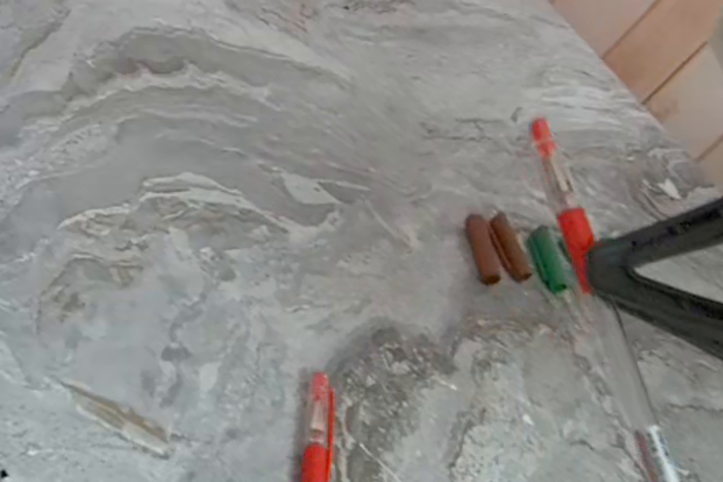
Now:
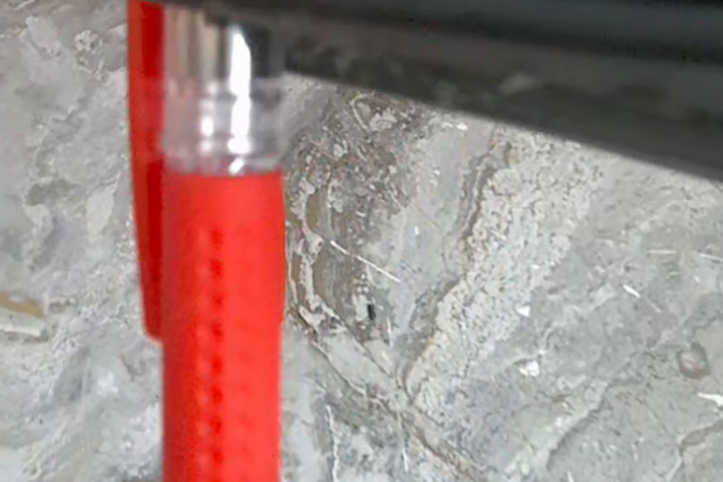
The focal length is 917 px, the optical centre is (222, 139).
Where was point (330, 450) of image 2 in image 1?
out of view
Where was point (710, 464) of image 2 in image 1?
out of view
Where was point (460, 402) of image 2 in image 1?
out of view
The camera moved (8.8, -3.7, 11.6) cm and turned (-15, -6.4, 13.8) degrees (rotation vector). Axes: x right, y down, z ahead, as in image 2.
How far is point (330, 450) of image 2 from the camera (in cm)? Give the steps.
Same point in image 1: out of view, so can't triangulate
Depth ≈ 27.0 cm
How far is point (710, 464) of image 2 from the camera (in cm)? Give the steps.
Same point in image 1: out of view, so can't triangulate
Depth ≈ 29.5 cm
